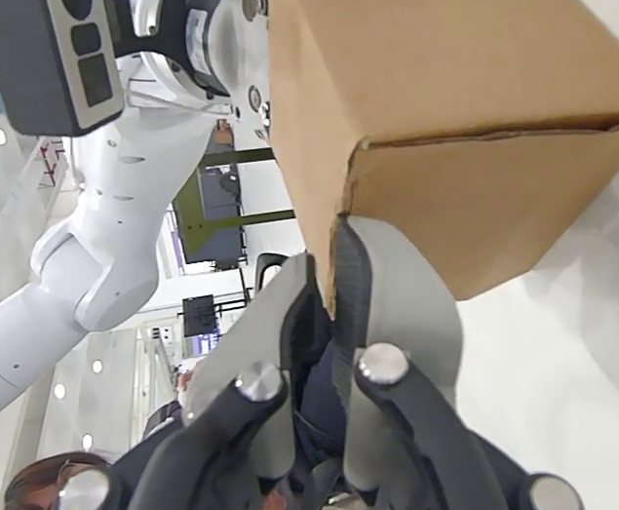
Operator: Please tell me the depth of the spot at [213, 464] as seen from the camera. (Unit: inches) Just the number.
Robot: 2.9
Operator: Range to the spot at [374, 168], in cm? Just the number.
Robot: 9.7
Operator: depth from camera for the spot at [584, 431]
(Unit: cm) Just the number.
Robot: 15.4
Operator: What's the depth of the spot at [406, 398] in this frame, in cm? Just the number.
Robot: 7.7
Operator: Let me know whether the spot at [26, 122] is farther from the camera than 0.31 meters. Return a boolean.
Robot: false
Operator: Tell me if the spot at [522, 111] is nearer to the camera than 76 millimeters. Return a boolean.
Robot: false
